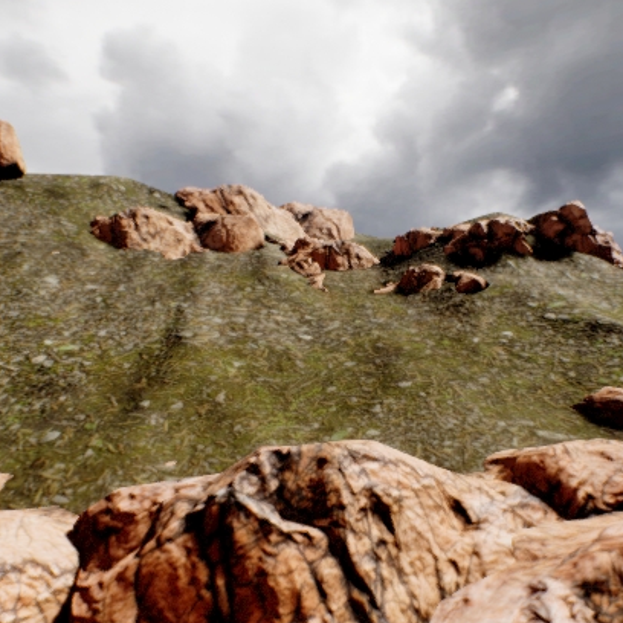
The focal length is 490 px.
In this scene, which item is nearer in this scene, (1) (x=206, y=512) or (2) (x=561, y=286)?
(1) (x=206, y=512)

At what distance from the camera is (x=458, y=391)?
3761cm

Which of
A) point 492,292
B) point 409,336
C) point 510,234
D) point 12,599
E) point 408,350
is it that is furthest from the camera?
point 510,234

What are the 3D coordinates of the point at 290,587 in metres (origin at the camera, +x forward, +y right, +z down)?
(18.03, -0.75, 10.50)

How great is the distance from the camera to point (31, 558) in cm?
2158

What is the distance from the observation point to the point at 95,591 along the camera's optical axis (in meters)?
20.3

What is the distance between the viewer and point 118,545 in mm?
22396

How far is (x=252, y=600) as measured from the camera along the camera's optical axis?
59.0 ft

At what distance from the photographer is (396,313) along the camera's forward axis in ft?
185

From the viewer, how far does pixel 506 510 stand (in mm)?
23501

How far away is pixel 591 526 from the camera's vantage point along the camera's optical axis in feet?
69.4

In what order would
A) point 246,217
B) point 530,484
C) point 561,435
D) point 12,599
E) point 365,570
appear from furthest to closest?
1. point 246,217
2. point 561,435
3. point 530,484
4. point 12,599
5. point 365,570

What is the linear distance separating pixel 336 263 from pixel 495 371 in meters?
36.7

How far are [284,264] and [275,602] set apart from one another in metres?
54.5

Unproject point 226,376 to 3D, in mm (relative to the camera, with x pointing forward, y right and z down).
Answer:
(42978, -7143, 5743)

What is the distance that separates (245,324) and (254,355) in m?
7.09

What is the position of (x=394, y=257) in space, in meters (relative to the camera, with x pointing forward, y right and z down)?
(76.97, 13.41, -8.38)

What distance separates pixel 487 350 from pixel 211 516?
32405mm

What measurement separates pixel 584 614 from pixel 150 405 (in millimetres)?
32993

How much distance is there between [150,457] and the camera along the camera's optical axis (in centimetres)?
3378

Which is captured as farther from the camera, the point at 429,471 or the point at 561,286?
the point at 561,286

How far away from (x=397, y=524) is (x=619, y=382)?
2716 centimetres

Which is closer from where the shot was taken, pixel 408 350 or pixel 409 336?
pixel 408 350
